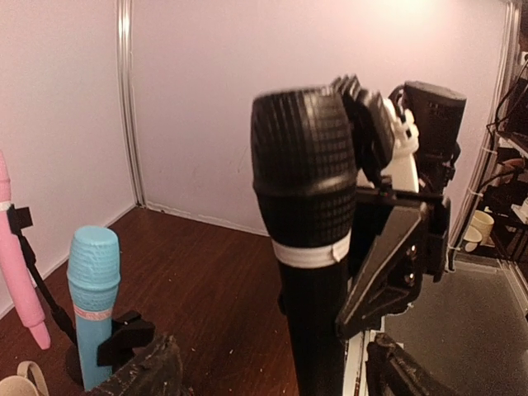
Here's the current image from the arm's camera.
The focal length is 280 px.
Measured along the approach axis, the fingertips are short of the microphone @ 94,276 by 2.8 in.
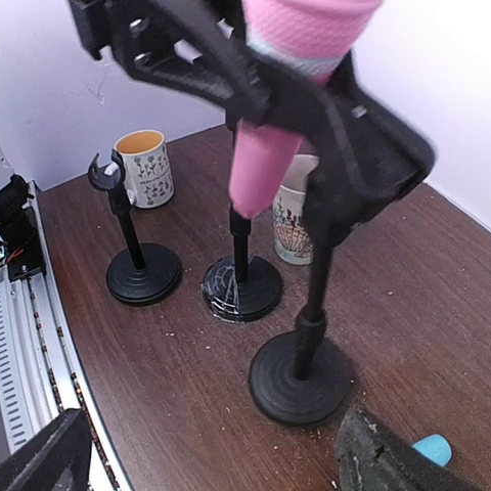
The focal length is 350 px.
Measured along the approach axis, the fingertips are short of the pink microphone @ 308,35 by 1.7 in.
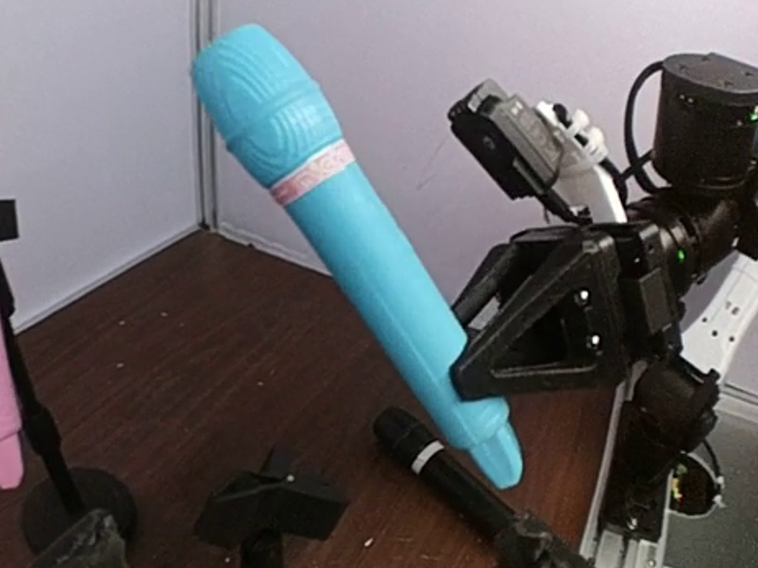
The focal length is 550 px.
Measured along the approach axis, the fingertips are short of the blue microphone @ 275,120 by 5.2 in.
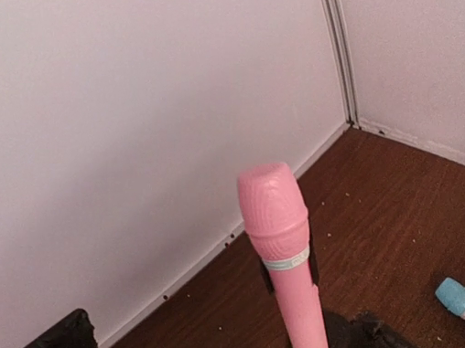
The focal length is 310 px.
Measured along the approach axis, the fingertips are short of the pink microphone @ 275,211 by 3.9 in.
